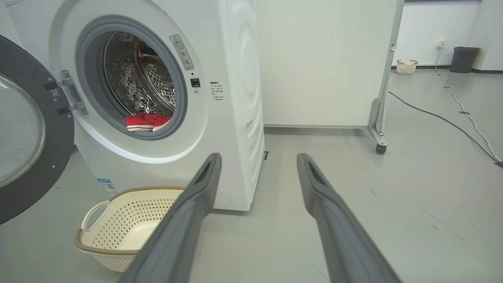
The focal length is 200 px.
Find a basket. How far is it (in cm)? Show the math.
Pixel: (406, 65)
Edges: (396, 67), (415, 67)
Size in the image = 415 − 396 = 19 px
True size ≈ 22.3 cm
Distance = focal length × true size / size in the image = 200 × 22.3 / 19 = 234.7 cm
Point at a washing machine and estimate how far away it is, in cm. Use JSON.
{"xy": [145, 56], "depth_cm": 75.9}
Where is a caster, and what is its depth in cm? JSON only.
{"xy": [379, 148], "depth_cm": 96.1}
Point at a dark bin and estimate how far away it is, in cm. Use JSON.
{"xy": [465, 53], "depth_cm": 214.1}
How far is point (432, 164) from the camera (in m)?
0.87
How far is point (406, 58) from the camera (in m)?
2.49
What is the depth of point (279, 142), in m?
1.16
